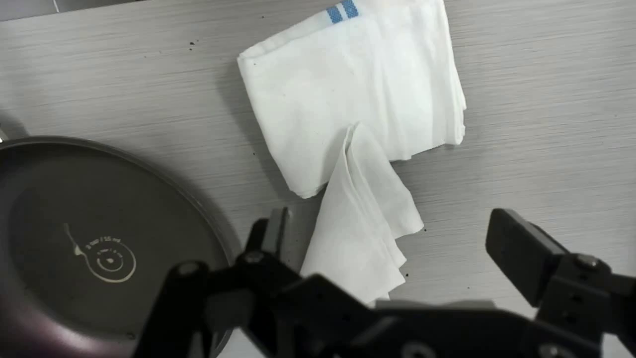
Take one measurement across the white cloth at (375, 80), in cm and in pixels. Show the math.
Physical size ≈ 18.8 cm
Opposite edges: (258, 123), (452, 53)
Size in the image = √((452 − 258)² + (123 − 53)²) = 206 px
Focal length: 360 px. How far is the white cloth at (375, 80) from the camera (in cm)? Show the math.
Depth = focal length × physical size / size in the image = 360 × 18.8 / 206 = 32.9 cm
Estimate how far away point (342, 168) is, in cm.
34.3
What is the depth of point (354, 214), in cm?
34.9
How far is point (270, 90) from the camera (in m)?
0.327
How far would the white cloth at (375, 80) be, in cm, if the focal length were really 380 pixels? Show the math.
Depth = focal length × physical size / size in the image = 380 × 18.8 / 206 = 34.7 cm
